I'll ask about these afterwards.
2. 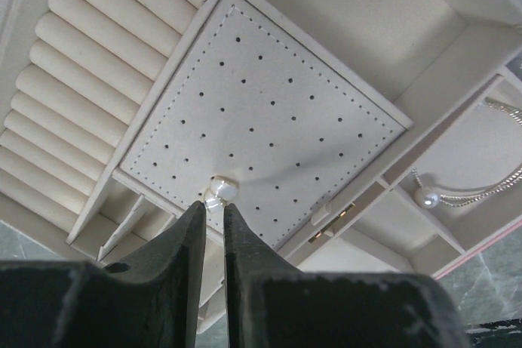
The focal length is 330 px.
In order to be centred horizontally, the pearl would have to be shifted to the left.
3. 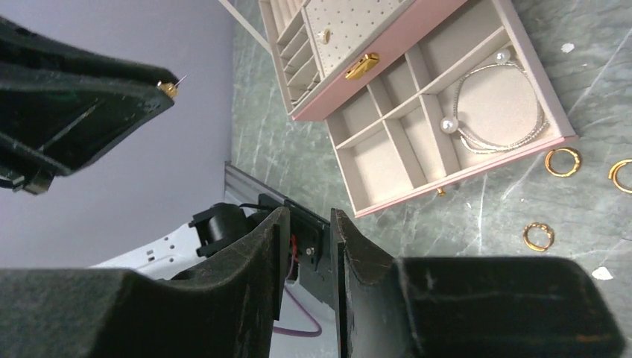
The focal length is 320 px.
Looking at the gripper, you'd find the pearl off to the right in this shot.
